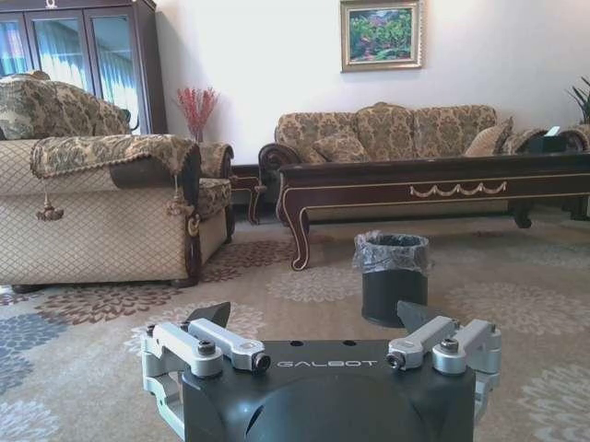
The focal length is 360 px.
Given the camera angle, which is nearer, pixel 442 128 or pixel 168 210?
pixel 168 210

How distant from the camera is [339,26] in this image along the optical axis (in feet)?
11.471

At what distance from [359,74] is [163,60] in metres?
1.944

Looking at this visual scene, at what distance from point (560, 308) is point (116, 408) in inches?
54.08

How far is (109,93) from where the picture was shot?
328.9cm

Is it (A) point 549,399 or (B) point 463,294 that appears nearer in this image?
(A) point 549,399

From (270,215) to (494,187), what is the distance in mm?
2124

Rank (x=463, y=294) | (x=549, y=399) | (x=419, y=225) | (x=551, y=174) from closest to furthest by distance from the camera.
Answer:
(x=549, y=399), (x=463, y=294), (x=551, y=174), (x=419, y=225)

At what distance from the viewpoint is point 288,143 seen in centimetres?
298.3

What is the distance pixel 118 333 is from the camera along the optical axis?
1.208 meters

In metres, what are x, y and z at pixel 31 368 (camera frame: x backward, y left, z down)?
(-1.017, 0.746, 0.403)

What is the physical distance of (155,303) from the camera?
146.1cm

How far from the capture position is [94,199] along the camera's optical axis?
59.21 inches

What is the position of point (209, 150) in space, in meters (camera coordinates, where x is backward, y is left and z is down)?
(-2.305, 0.550, -0.481)

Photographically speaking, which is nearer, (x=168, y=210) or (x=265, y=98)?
(x=168, y=210)

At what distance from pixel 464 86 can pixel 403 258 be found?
320.7 cm

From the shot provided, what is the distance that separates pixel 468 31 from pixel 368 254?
11.121 feet

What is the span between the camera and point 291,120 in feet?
11.154

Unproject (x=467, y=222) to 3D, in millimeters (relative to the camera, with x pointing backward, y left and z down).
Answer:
(-2739, -1295, -29)

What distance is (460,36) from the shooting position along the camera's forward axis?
11.482 feet

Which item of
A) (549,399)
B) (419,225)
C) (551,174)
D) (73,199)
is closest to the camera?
(549,399)

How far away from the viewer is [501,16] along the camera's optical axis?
3.461 m

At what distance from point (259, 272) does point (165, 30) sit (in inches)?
116.62
